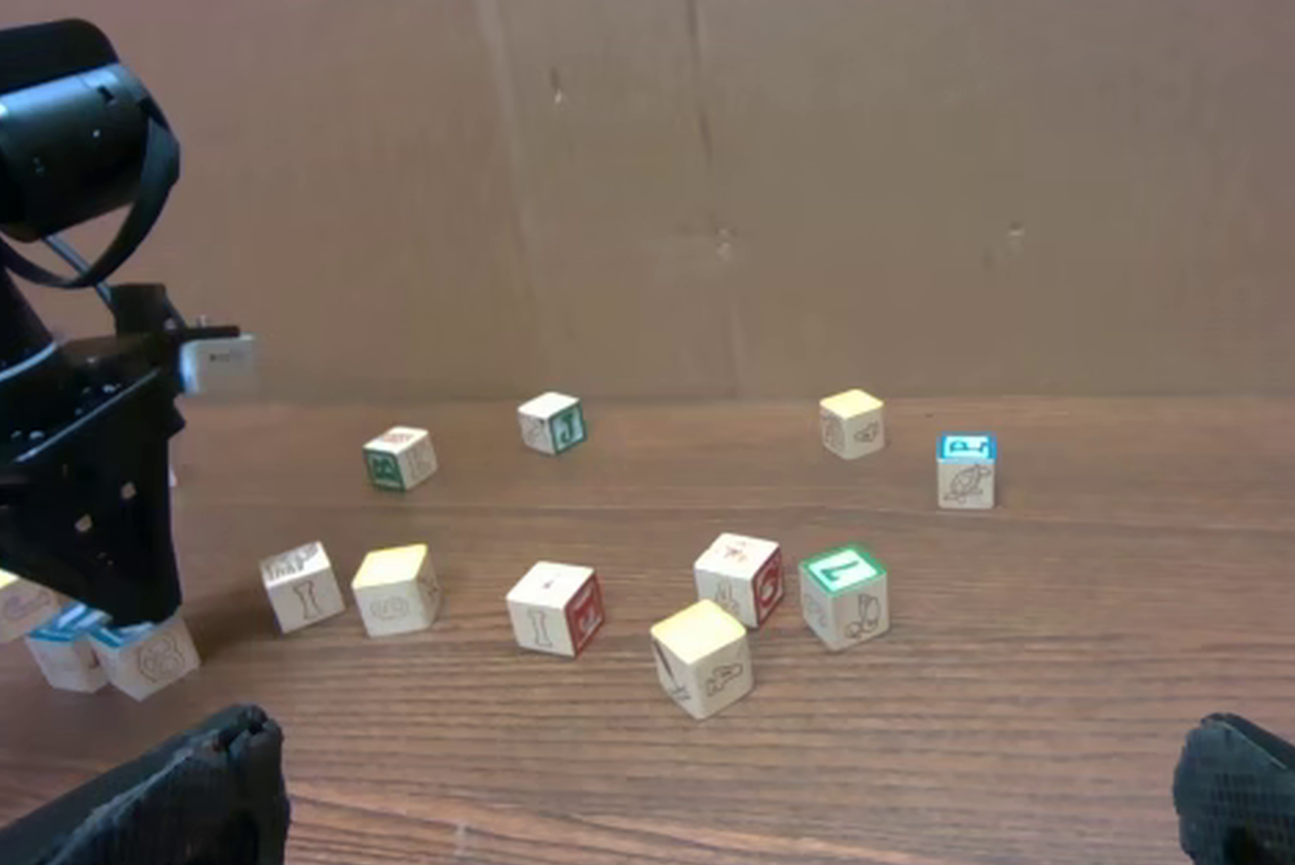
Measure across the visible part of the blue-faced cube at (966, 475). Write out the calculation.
Real span ≈ 3.9 cm
Edges: (966, 435), (966, 507)
Apparent span = 507 − 435 = 72 px
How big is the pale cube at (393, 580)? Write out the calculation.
Real span ≈ 4.0 cm
Edges: (385, 551), (408, 631)
Apparent span = √((408 − 385)² + (631 − 551)²) = 83 px
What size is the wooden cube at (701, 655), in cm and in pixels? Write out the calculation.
Real span ≈ 4.1 cm
Edges: (679, 615), (729, 704)
Apparent span = √((729 − 679)² + (704 − 615)²) = 102 px
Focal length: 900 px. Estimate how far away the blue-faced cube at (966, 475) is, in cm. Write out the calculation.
Distance from the camera = focal length × real span ÷ apparent span = 900 × 3.9 ÷ 72 = 48.8 cm
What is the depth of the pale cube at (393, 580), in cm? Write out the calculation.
Distance from the camera = focal length × real span ÷ apparent span = 900 × 4.0 ÷ 83 = 43.4 cm
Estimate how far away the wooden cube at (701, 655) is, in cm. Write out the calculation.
Distance from the camera = focal length × real span ÷ apparent span = 900 × 4.1 ÷ 102 = 36.2 cm
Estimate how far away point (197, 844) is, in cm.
7.9
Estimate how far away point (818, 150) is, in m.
0.576
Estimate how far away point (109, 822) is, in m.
0.068
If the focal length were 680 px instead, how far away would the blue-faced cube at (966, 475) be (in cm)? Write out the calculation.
Distance from the camera = focal length × real span ÷ apparent span = 680 × 3.9 ÷ 72 = 36.8 cm
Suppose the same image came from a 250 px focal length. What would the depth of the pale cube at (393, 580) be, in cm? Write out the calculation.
Distance from the camera = focal length × real span ÷ apparent span = 250 × 4.0 ÷ 83 = 12.0 cm
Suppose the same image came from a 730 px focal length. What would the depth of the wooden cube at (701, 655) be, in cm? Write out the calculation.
Distance from the camera = focal length × real span ÷ apparent span = 730 × 4.1 ÷ 102 = 29.3 cm
